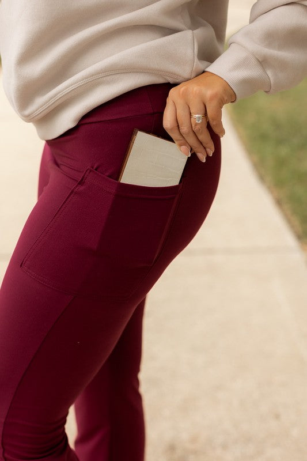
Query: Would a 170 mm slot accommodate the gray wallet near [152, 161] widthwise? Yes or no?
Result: yes
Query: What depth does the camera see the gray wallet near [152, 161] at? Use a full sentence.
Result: The estimated depth of the gray wallet near [152, 161] from the camera is 138 cm.
